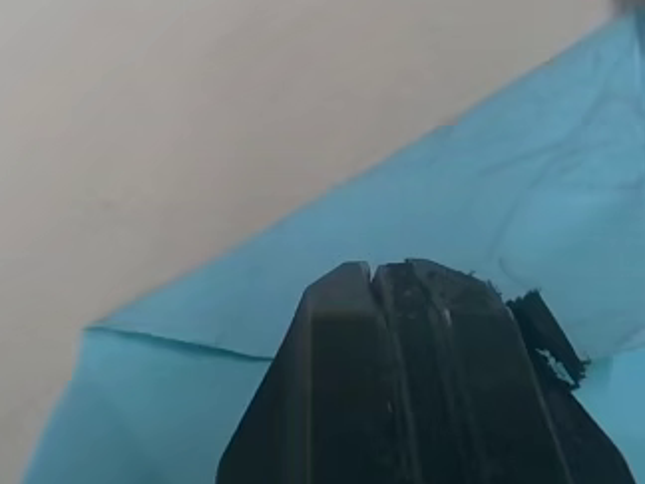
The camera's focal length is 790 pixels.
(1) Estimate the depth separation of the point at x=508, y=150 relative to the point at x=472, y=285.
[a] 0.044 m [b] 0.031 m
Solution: b
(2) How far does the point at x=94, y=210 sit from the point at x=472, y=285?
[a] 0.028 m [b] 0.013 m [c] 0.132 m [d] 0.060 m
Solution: d
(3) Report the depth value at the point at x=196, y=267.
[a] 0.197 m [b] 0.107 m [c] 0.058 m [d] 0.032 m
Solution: b
